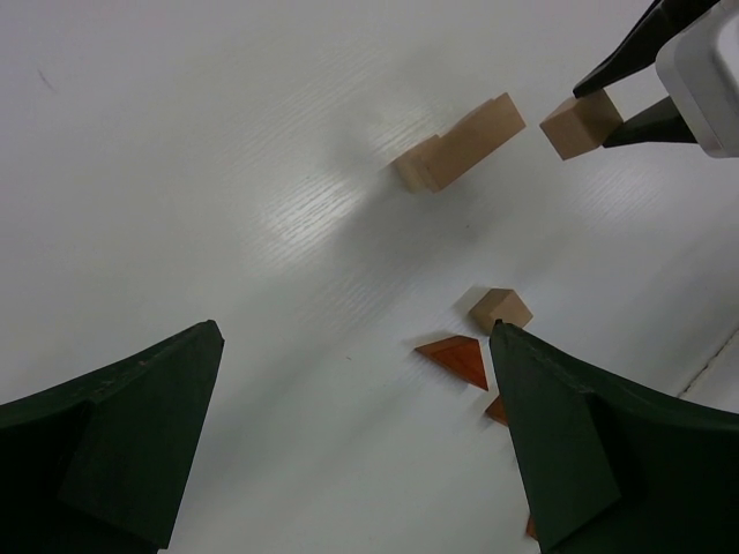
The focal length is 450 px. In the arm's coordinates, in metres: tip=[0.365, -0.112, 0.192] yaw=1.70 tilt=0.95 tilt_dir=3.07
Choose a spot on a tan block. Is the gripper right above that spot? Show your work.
Tan block: pixel (579, 127)
Going straight down, the gripper lands at: (293, 317)
Offset right in the picture ≈ 0.157 m
Offset up in the picture ≈ 0.114 m
Picture right, in the arm's axes = (cos(yaw), sin(yaw)) = (cos(1.70), sin(1.70)) = (-0.129, 0.992)
Picture up, in the arm's axes = (-sin(yaw), cos(yaw)) = (-0.992, -0.129)
Move = offset right · picture right + offset up · picture up = 0.157 · (-0.129, 0.992) + 0.114 · (-0.992, -0.129) = (-0.133, 0.141) m
Goal = tip + move = (0.365, -0.112) + (-0.133, 0.141) = (0.232, 0.029) m
Distance to move = √((-0.133)² + 0.141²) = 0.194 m
Lined up (within 0.02 m)? 0.194 ≥ 0.02, so no
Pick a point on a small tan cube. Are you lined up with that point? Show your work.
Small tan cube: pixel (504, 305)
Going straight down, the gripper lands at: (293, 317)
Offset right in the picture ≈ 0.158 m
Offset up in the picture ≈ 0.008 m
Picture right, in the arm's axes = (cos(yaw), sin(yaw)) = (cos(1.70), sin(1.70)) = (-0.129, 0.992)
Picture up, in the arm's axes = (-sin(yaw), cos(yaw)) = (-0.992, -0.129)
Move = offset right · picture right + offset up · picture up = 0.158 · (-0.129, 0.992) + 0.008 · (-0.992, -0.129) = (-0.028, 0.156) m
Goal = tip + move = (0.365, -0.112) + (-0.028, 0.156) = (0.337, 0.044) m
Distance to move = √((-0.028)² + 0.156²) = 0.158 m
Lined up (within 0.02 m)? 0.158 ≥ 0.02, so no
